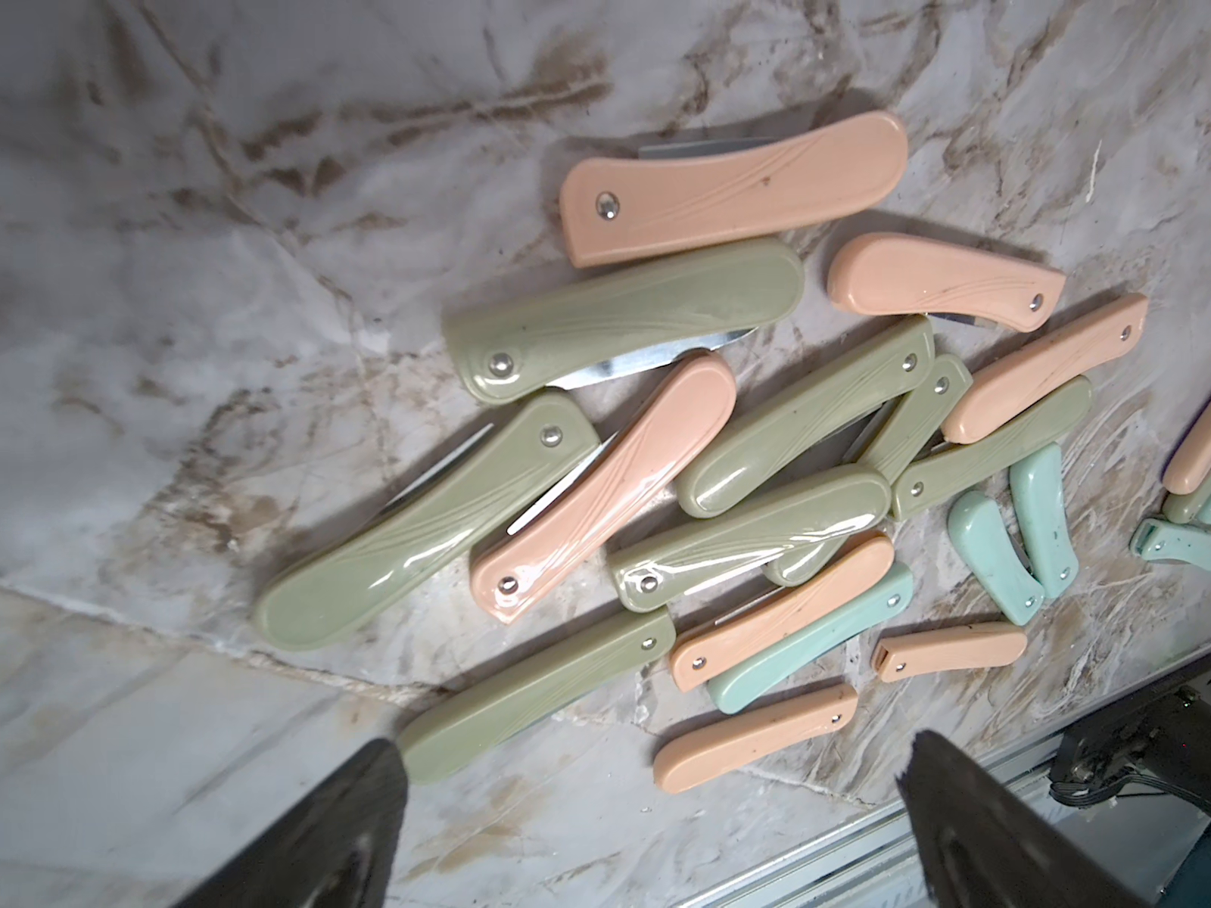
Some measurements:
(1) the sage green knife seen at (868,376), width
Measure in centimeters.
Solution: 2.0 centimeters.
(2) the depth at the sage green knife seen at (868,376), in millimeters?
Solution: 166 millimeters.
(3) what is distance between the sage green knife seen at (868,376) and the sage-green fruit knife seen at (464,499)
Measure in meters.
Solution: 0.129 meters.
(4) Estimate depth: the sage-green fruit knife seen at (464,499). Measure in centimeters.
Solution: 13.5 centimeters.
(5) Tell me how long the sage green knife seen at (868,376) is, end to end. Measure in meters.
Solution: 0.099 meters.
